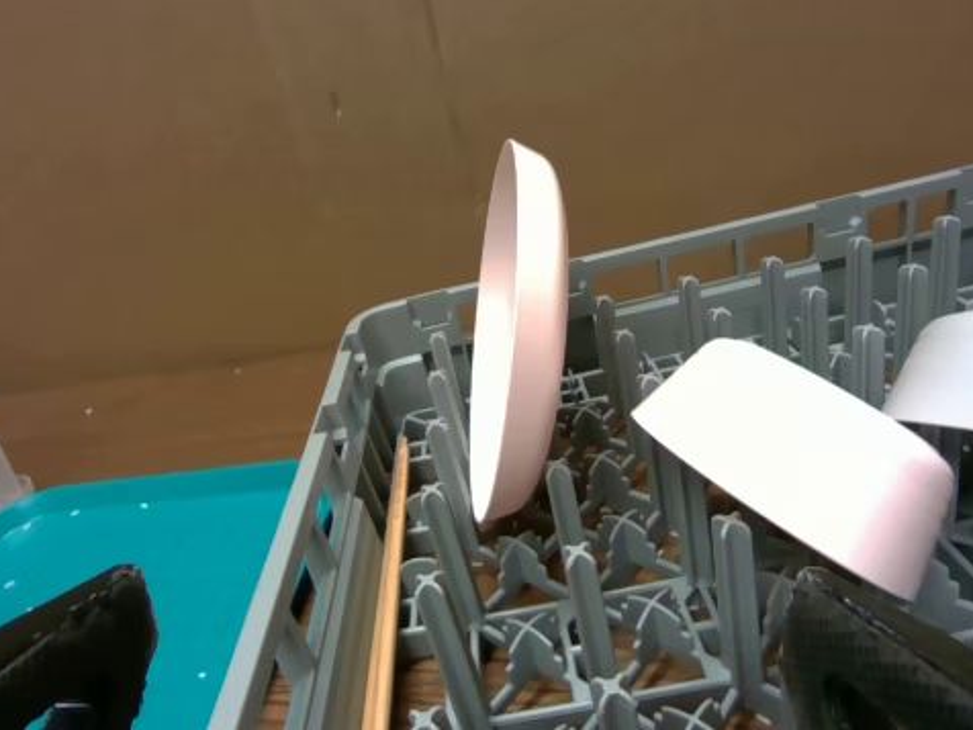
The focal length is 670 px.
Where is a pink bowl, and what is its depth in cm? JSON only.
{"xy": [520, 338], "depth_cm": 24.1}
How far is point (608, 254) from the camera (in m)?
0.445
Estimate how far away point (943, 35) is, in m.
0.460
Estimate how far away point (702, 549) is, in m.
0.290
